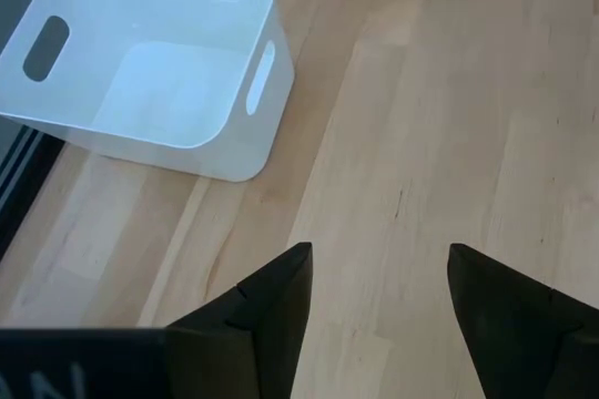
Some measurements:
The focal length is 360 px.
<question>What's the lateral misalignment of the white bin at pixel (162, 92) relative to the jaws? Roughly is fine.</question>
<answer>0.18m left.</answer>
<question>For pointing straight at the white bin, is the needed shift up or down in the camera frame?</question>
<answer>Up.</answer>
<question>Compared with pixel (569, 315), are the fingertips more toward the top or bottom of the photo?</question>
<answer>Top.</answer>
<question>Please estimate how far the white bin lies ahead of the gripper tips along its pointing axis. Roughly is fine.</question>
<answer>0.25m.</answer>
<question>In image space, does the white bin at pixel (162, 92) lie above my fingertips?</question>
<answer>Yes.</answer>
